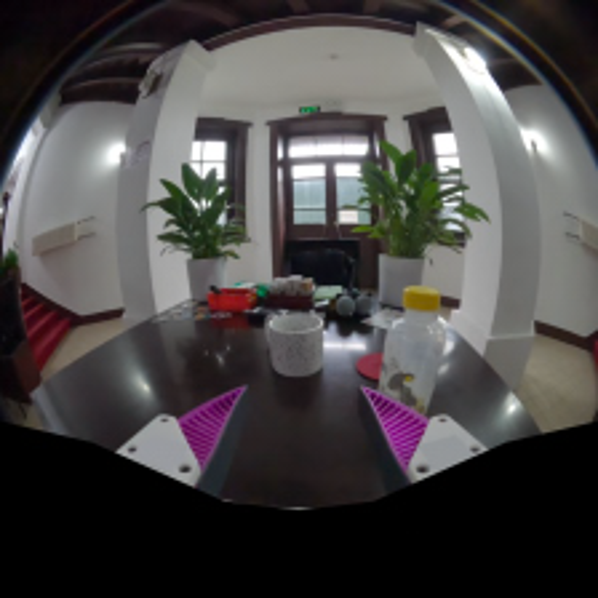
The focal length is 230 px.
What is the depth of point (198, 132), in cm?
267.1
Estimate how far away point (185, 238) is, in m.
0.76
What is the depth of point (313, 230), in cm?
370.3
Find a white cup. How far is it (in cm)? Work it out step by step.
Pixel: (294, 340)
Edge pixels: (270, 344), (321, 344)
Size in pixels = 321 - 270 = 51 px
Actual size ~ 7.8 cm
Depth = focal length * actual size / size in pixels = 230 * 7.8 / 51 = 35.2 cm
